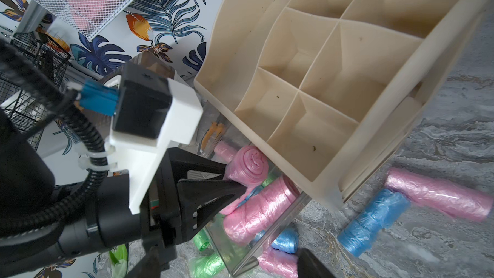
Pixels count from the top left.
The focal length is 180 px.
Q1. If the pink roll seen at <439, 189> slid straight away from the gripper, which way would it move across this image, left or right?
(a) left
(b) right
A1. b

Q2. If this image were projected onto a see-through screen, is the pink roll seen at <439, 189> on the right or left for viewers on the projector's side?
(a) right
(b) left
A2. a

